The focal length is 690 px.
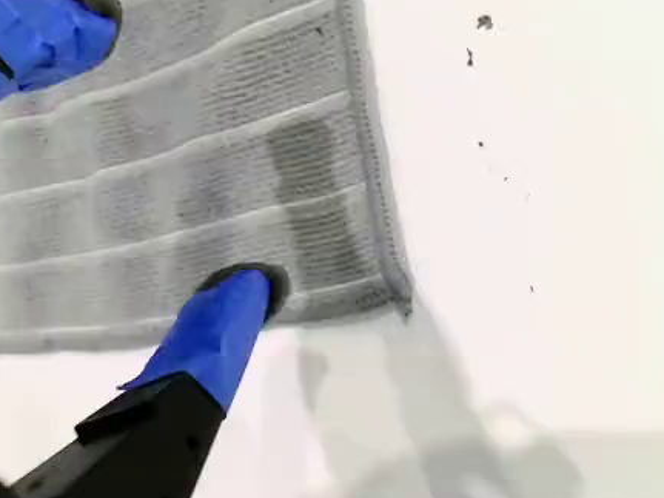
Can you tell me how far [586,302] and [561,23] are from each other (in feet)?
0.203

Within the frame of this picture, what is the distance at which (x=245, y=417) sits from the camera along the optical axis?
206 millimetres

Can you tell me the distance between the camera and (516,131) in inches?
6.32

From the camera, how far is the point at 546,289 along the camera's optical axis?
16.1 centimetres

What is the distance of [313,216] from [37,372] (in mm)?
130

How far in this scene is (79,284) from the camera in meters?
0.237

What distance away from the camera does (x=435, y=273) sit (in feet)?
0.570

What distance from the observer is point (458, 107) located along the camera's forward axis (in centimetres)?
16.7

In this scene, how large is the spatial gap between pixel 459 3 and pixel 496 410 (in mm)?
97

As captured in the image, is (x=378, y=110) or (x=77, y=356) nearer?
(x=378, y=110)

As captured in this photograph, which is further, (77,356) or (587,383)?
(77,356)

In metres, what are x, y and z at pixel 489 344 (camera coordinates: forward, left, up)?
(0.168, -0.037, -0.023)

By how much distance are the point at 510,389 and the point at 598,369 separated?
0.020 meters

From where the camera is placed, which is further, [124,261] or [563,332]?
[124,261]

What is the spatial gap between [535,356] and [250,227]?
0.085 metres

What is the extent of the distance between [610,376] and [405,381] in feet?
0.160

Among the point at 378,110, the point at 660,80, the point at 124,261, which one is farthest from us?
the point at 124,261

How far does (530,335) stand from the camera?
163 millimetres

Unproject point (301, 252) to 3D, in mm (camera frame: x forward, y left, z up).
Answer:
(192, 9, -1)

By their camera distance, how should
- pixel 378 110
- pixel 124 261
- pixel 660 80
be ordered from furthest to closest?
pixel 124 261 → pixel 378 110 → pixel 660 80

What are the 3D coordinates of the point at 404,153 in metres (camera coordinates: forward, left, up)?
(0.175, -0.018, 0.024)

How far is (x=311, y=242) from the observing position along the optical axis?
0.625 ft

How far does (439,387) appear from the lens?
176 mm
